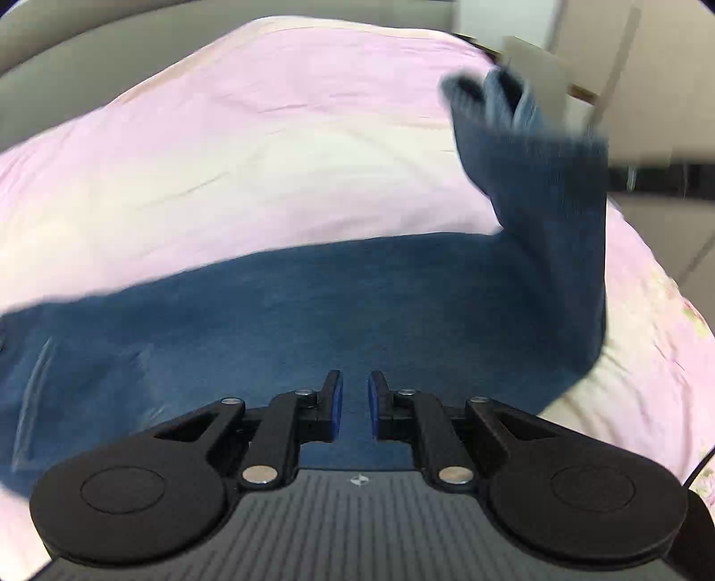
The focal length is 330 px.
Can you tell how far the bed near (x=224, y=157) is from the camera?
39.1 centimeters.
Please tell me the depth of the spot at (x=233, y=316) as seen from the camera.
25.2 centimeters.
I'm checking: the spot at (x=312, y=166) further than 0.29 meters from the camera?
Yes.
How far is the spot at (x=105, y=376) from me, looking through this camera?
19.5 centimeters.
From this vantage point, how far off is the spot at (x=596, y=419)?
23.1 centimeters.
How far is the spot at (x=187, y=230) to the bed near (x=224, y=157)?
14.7 centimeters.
